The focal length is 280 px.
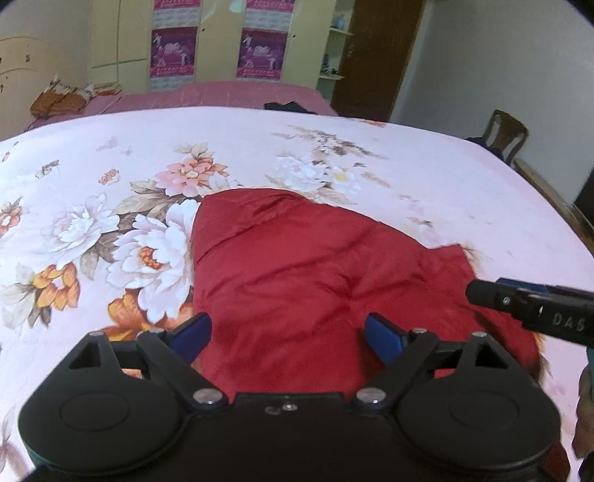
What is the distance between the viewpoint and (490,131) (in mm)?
1682

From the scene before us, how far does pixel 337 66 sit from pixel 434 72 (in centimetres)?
104.8

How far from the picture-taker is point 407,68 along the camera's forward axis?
245.9 centimetres

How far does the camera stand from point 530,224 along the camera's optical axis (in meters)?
0.436

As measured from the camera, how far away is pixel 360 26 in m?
2.037

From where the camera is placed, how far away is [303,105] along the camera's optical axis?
1.401 metres

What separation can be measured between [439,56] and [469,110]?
0.752 meters

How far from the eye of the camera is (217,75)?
6.110 feet

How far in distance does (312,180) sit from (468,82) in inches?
103.32

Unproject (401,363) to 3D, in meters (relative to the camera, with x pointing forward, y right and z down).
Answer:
(0.075, 0.033, 0.033)

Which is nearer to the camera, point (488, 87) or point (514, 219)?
point (514, 219)

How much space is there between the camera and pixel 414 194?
15.07 inches

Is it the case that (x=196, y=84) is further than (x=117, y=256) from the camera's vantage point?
Yes

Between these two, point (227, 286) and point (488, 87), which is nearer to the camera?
point (227, 286)

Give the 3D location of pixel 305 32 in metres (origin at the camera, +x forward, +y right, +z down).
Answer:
(1.744, 0.114, -1.821)

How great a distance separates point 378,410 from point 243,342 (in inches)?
3.97

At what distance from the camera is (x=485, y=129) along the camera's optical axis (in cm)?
179.2

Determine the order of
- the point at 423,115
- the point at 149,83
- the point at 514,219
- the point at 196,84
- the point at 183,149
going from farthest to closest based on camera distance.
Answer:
1. the point at 423,115
2. the point at 149,83
3. the point at 196,84
4. the point at 514,219
5. the point at 183,149

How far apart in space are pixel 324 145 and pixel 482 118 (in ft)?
7.608

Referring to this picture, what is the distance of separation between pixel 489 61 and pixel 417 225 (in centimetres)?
253.7

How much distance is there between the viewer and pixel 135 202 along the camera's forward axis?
26.8 centimetres

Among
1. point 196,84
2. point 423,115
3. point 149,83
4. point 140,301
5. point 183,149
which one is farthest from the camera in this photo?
point 423,115

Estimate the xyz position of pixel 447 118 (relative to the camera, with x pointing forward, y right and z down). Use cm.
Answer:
(219.1, 153.6, -134.1)
